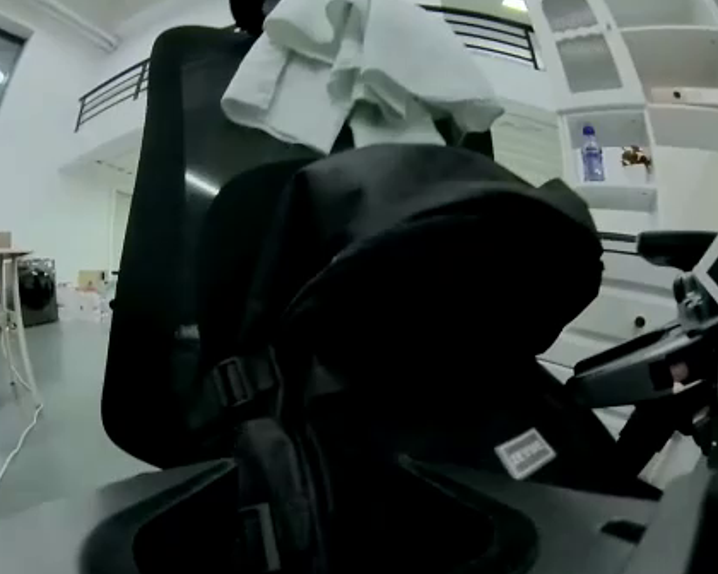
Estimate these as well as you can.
point-to-point distance the surface at [252, 125]–the surface at [103, 318]: 432.2 cm
the surface at [388, 123] depth: 25.9 cm
range to the surface at [103, 318]: 264.8 cm
the surface at [306, 134] camera depth: 23.3 cm
the surface at [252, 125] camera range: 21.4 cm
